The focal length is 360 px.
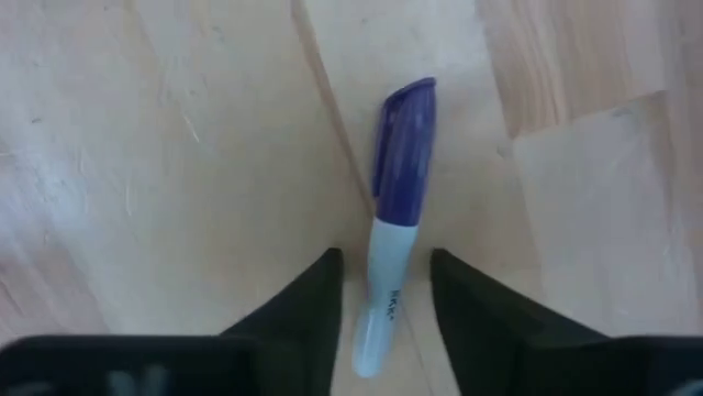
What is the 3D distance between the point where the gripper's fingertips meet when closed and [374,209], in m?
0.024

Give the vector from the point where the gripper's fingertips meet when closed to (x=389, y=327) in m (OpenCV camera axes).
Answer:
(-0.001, 0.016, -0.012)

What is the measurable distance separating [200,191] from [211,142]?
1.3cm

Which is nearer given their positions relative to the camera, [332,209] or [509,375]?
[509,375]

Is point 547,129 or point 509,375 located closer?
point 509,375

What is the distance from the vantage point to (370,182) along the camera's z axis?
90 mm

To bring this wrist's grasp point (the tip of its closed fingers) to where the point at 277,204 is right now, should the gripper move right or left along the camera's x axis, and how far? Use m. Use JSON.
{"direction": "left", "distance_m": 0.030}

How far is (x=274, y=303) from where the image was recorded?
0.070 m

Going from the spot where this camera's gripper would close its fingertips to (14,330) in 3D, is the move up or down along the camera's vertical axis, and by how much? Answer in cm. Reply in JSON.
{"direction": "down", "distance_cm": 1.9}

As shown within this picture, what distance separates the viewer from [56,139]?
0.088 m

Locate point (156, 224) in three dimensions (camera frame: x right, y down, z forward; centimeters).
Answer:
(-5.2, 0.7, 9.3)

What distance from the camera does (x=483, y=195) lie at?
90 mm

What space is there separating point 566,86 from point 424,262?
0.055m

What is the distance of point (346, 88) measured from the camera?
0.085m

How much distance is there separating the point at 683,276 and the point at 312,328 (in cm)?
10.3

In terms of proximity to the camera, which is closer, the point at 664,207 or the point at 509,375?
the point at 509,375

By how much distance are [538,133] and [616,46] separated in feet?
0.084

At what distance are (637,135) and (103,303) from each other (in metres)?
0.147

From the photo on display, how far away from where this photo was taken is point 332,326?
3.17 inches

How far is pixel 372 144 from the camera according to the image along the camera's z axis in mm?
88

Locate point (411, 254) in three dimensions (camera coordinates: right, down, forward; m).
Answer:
(0.016, 0.015, 0.095)

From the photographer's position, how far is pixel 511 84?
8.4 centimetres

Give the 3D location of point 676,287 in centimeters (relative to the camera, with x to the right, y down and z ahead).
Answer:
(8.9, 2.4, 9.6)

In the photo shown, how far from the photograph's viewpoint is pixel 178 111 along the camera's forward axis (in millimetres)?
86
